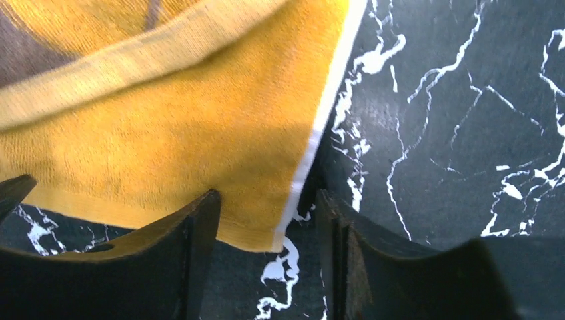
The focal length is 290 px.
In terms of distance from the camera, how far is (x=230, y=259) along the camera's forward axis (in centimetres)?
17.2

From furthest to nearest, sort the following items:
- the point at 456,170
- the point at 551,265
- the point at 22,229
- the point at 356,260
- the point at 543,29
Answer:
the point at 22,229 > the point at 456,170 > the point at 543,29 > the point at 356,260 > the point at 551,265

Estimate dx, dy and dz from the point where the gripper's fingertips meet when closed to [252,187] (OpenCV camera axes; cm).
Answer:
(-0.7, -0.5, -0.1)

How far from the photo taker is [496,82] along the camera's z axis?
12.6cm

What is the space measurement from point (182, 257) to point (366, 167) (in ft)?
0.311

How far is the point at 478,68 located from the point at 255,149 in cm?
10.5

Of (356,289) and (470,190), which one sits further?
(470,190)

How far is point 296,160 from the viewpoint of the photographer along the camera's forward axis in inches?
5.59

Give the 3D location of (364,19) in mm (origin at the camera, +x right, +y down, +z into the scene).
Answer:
(33, -58, 117)

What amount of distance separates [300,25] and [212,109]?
0.172 feet

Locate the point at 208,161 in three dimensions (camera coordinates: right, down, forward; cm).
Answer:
(-3.7, -0.1, 14.3)

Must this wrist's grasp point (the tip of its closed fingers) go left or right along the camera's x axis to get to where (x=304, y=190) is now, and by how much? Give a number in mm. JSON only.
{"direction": "right", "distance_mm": 19}

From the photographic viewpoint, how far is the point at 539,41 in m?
0.118

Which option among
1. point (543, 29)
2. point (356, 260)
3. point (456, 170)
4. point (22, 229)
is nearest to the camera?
point (356, 260)

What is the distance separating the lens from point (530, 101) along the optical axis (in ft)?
0.422

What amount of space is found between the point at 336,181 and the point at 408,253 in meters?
0.084

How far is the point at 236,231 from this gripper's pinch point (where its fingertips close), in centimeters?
2.9

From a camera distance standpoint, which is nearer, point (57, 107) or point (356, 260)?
point (356, 260)

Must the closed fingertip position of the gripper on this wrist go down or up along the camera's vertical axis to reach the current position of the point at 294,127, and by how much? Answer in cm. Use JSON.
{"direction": "up", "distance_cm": 3.4}

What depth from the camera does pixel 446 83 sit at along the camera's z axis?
0.414 ft

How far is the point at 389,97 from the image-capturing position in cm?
13.0

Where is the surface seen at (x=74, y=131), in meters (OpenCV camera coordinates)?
(-0.100, -0.015, 0.138)

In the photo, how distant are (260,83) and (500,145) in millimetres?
118

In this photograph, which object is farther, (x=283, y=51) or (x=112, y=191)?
(x=112, y=191)

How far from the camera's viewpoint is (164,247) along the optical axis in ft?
0.253

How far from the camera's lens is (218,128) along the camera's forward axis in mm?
136

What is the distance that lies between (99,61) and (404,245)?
136 mm
